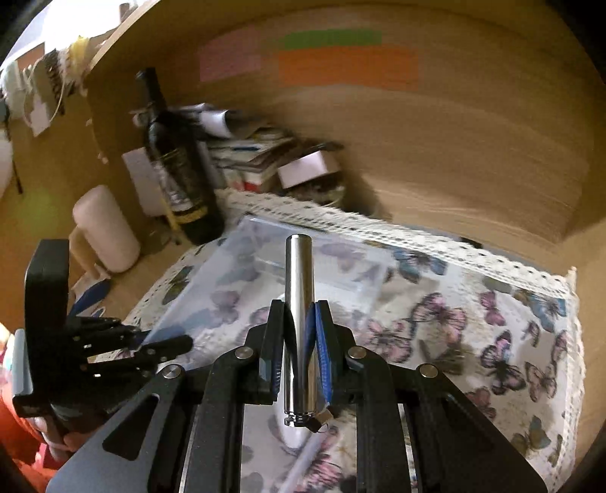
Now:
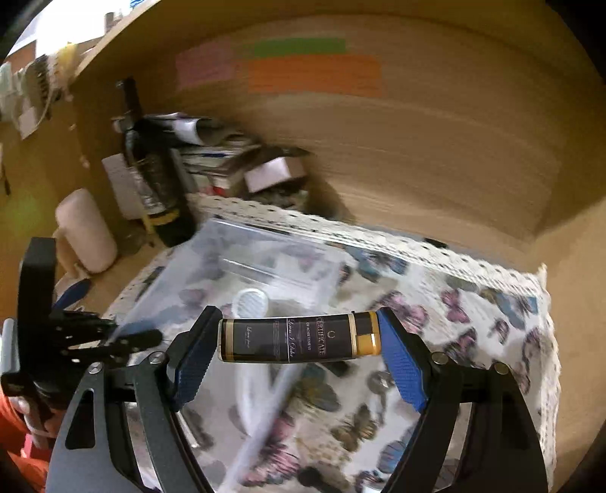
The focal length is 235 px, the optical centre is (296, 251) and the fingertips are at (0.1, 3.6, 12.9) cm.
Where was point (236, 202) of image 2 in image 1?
[269, 198]
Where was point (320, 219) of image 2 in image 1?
[359, 217]
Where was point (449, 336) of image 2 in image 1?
[486, 339]
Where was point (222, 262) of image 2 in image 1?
[257, 262]
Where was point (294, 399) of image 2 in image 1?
[339, 409]
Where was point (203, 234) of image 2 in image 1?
[236, 232]
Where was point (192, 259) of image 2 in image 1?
[224, 258]
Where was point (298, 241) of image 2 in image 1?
[336, 240]
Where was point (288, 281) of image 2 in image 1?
[327, 282]
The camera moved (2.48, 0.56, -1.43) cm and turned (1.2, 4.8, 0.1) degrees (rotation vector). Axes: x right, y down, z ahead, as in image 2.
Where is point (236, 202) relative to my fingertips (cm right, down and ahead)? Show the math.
Match in image 1: (269, 198)
Lens distortion: too large to triangulate
Depth ≈ 34.7 cm
Right of the camera ≈ -9.3 cm
Down from the camera ≈ -7.6 cm
Offset = (right, down, depth) − fingertips = (-9.3, -7.6, 34.7) − (0.1, 3.6, 12.9) = (-9.4, -11.2, 21.8) cm
Would closing now pinch that exact spot? no
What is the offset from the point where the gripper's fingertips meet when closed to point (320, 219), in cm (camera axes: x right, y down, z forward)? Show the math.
Match in image 1: (359, 217)
Lens distortion: too large to triangulate
Depth ≈ 32.2 cm
Right of the camera = (x − centre x) × depth / focal length = (320 − 296) × 32.2 / 235 = 3.3 cm
Down from the camera = (y − centre y) × depth / focal length = (219 − 251) × 32.2 / 235 = -4.4 cm
Offset = (right, down, depth) − fingertips = (3.3, -4.4, 32.2) − (0.1, 3.6, 12.9) = (3.2, -8.0, 19.3) cm
Would closing now pinch that exact spot? no
